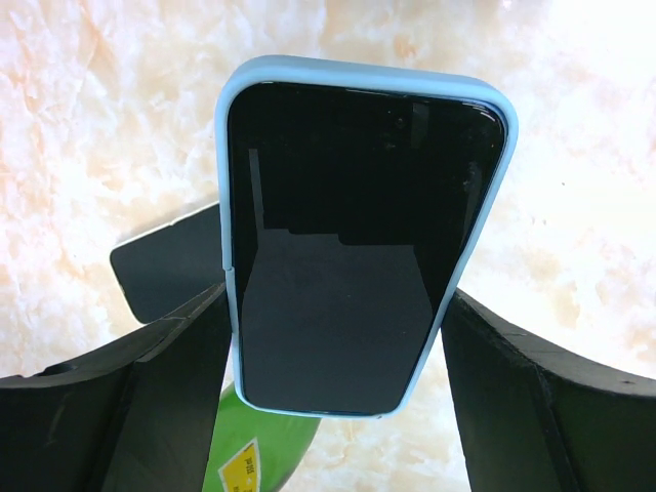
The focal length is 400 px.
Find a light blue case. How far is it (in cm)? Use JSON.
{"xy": [264, 69], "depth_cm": 8.8}
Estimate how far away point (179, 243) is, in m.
0.309
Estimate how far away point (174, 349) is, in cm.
9.3
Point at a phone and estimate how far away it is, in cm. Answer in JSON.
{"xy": [361, 171], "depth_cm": 10.3}
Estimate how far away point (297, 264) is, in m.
0.122
